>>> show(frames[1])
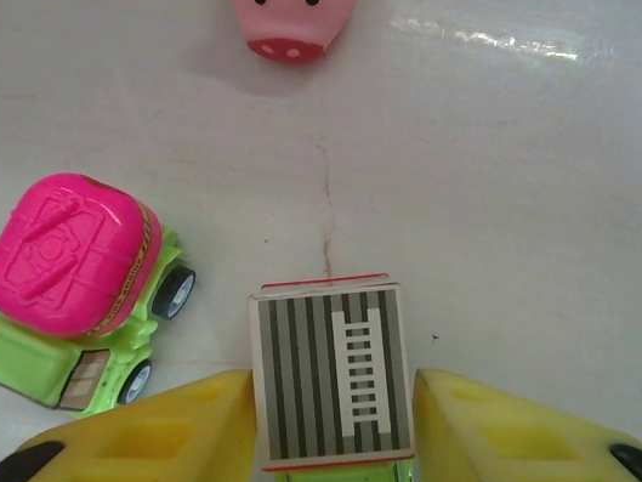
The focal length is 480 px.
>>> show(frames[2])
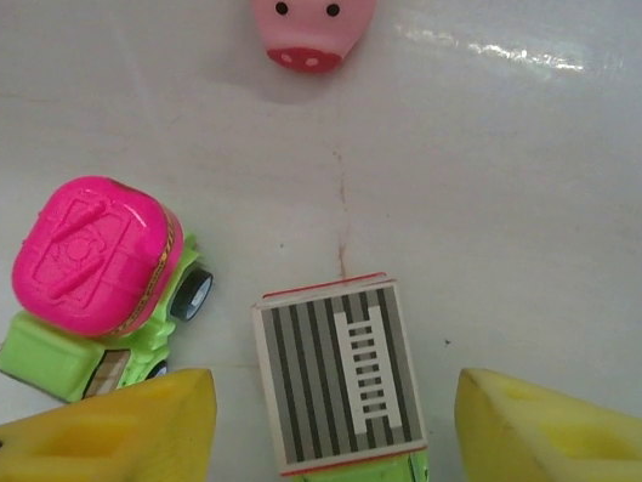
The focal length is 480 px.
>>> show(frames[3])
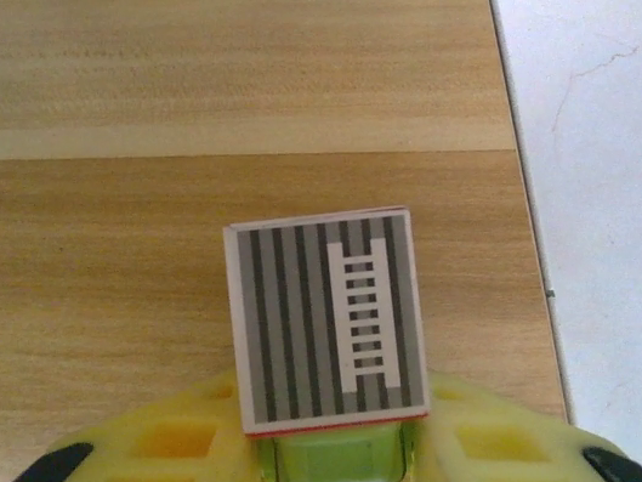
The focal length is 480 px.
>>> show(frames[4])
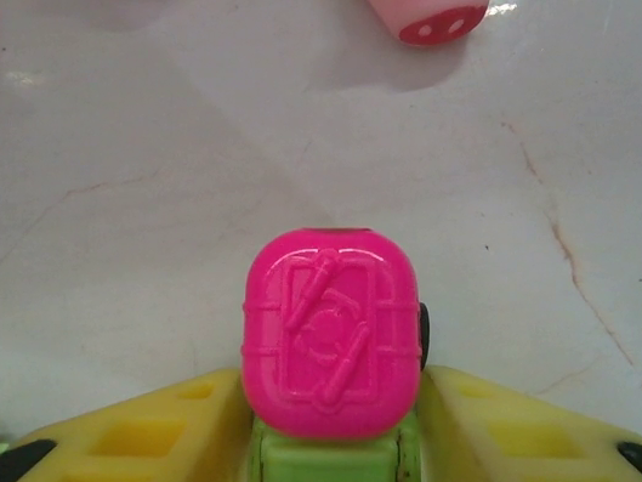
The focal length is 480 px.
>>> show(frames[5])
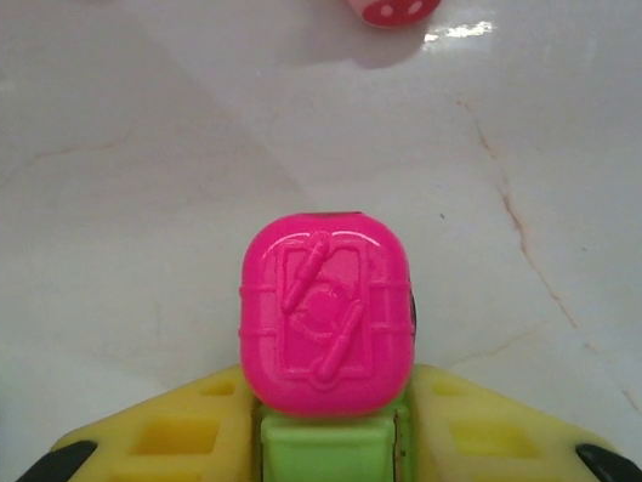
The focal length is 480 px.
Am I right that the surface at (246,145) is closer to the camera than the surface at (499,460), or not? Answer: No
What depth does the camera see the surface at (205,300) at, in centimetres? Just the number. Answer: 10.0
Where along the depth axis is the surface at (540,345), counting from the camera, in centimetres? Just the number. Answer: 10.0
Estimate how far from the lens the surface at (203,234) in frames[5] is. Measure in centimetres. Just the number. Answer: 10.2
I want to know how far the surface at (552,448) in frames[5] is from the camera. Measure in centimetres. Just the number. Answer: 6.3
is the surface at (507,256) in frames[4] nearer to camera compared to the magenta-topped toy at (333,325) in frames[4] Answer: No
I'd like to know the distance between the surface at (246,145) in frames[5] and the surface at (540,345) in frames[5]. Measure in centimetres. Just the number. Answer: 7.6
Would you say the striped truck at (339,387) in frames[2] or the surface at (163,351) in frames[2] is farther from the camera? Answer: surface at (163,351) in frames[2]
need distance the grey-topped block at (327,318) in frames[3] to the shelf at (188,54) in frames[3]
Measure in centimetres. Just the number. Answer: 10.2
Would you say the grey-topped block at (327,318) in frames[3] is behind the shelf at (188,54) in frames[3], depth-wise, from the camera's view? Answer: No
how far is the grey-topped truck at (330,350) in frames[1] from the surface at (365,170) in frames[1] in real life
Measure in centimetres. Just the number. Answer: 5.2
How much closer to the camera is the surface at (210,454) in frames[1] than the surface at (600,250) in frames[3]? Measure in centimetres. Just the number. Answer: 21.4
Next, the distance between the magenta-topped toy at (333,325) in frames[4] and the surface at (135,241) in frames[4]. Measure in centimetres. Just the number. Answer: 5.5
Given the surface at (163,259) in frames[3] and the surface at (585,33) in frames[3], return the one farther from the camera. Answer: surface at (585,33) in frames[3]
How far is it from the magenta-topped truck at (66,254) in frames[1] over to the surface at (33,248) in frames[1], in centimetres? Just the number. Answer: 0.6
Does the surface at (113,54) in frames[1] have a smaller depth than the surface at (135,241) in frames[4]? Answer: No
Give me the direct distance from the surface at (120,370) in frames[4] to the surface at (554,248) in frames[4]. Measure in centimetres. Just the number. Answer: 9.2
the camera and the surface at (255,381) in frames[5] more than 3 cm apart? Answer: Yes
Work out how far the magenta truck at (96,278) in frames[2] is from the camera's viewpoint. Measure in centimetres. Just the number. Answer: 8.6
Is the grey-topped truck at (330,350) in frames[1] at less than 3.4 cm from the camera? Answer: No
